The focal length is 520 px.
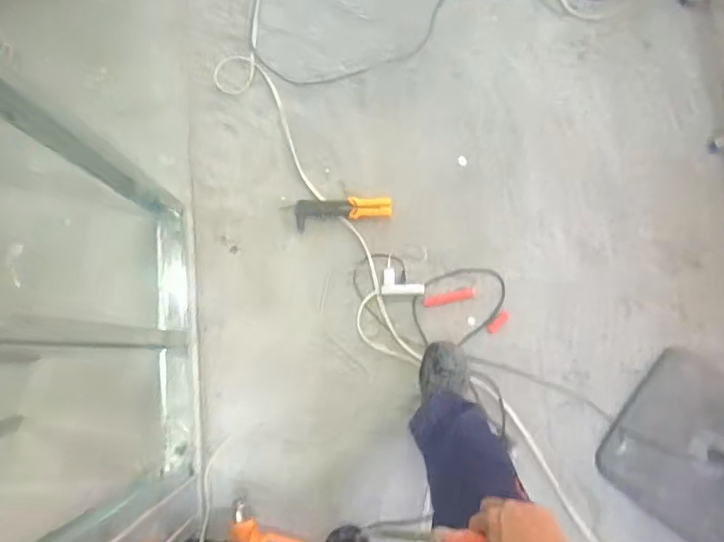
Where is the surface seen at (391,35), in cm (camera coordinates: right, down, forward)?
(9.0, -71.1, 155.8)

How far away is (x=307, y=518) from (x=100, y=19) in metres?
1.592

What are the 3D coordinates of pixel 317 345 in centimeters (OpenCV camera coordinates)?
(-12.1, 20.4, 141.4)

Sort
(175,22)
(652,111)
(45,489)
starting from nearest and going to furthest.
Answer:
(45,489) < (652,111) < (175,22)

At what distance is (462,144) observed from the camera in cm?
147.1

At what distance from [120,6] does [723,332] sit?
2.026m

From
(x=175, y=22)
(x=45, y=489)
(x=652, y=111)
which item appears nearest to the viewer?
(x=45, y=489)

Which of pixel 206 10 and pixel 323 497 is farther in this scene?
pixel 206 10

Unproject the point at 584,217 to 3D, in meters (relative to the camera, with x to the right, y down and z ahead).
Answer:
(0.627, -0.152, 1.456)

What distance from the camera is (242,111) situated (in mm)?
1509

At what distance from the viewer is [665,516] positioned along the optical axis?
135.1 centimetres

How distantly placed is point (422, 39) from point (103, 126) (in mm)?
968

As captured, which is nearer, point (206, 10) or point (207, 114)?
point (207, 114)

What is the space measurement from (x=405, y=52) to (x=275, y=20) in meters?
0.415

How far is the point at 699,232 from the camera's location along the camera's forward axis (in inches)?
57.18

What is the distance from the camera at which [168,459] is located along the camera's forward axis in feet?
4.336

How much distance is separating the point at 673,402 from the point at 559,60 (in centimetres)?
100.3

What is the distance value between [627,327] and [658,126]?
559 mm

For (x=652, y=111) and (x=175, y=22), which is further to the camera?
(x=175, y=22)

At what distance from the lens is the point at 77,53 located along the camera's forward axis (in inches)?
61.28

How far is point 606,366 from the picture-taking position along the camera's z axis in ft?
4.565

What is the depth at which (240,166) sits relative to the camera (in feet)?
4.871

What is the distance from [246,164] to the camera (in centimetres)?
148.8
